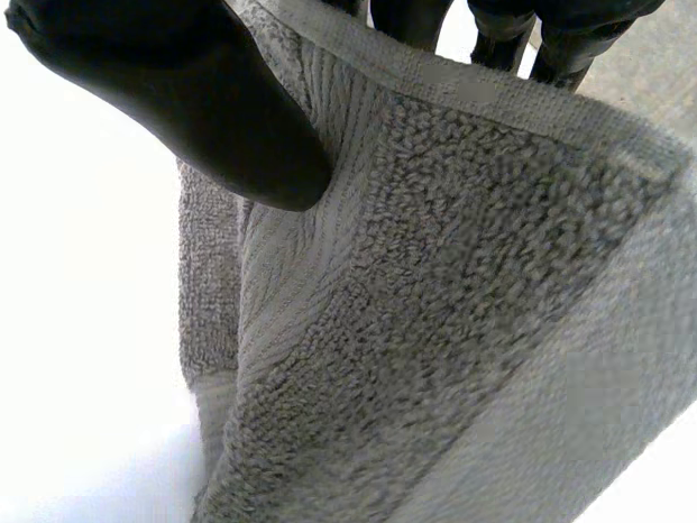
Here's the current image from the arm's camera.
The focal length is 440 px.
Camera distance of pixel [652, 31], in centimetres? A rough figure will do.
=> Roughly 59 cm.
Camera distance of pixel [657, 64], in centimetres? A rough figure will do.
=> Roughly 59 cm.
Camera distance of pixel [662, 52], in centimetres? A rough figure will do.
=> Roughly 58 cm.
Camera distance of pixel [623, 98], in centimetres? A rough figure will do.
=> Roughly 63 cm.
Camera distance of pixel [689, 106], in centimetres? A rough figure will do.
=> Roughly 56 cm.
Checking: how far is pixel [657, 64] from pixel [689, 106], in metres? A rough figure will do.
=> Roughly 0.07 m in a straight line.
